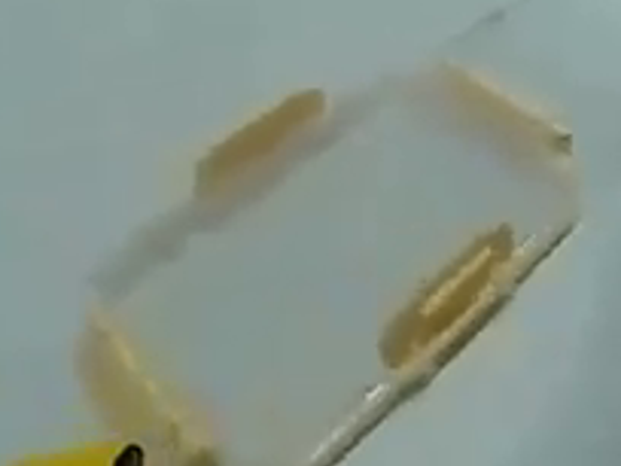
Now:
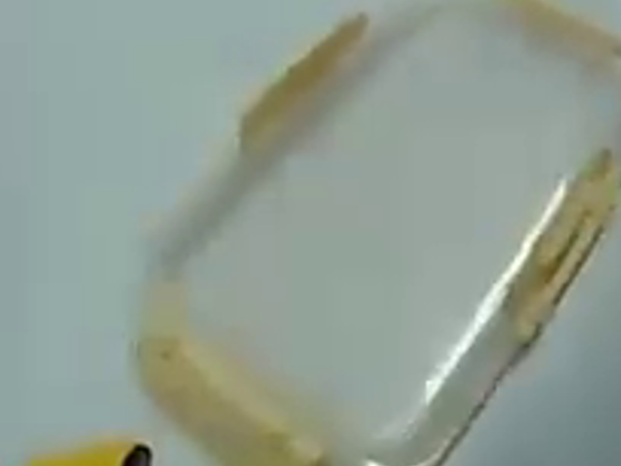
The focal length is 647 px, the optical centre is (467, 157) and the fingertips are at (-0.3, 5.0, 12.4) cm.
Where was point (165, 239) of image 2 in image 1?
[120, 264]
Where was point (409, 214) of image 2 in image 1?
[332, 266]
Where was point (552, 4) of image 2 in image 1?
[501, 95]
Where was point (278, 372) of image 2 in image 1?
[191, 380]
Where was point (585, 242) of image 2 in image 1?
[487, 303]
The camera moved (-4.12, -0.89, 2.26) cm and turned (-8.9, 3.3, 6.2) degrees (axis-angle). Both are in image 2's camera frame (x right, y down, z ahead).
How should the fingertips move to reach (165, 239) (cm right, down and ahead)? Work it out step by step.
Match in image 1: (120, 264)
Lens distortion: too large to triangulate
Estimated depth: about 19.5 cm
Right of the camera: about -9.9 cm
Down from the camera: about 2.7 cm
From the fingertips = (right, down, depth) - fingertips = (-9.9, 2.7, 19.5) - (-0.3, 5.0, 12.4) = (-9.6, -2.3, 7.1) cm
Between the fingers? no
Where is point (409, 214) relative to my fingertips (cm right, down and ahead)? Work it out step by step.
Match in image 1: (332, 266)
Lens distortion: small
Corrected for the turn = (332, 266) rotated by (8.9, -3.3, -6.2) degrees = (302, 181)
Shift in x = 302 - 409 = -107 px
Pixels from centre = 302 - 467 = -165 px
Depth = (focal length * move right - pixels from centre * move ahead) / shift = (647 * (-4.12) - (-165) * 2.26) / (-107) = (-2665.64 - (-372.9)) / (-107) = -2292.74 / (-107) = 21.4 cm
Right of the camera = (x - centre x) * depth / focal length = (409 - 467) * 21.4 / 647 = -1.9 cm
Down from the camera = (y - centre y) * depth / focal length = (214 - 157) * 21.4 / 647 = 1.9 cm
From the fingertips = (right, down, depth) - fingertips = (-1.9, 1.9, 21.4) - (-0.3, 5.0, 12.4) = (-1.6, -3.1, 9.0) cm
Between the fingers? no
